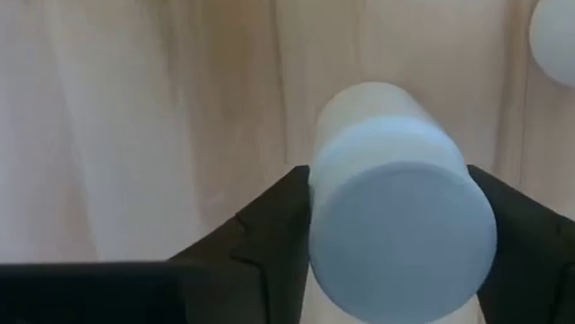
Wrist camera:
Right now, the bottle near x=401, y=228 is 3 centimeters from the gripper tips.
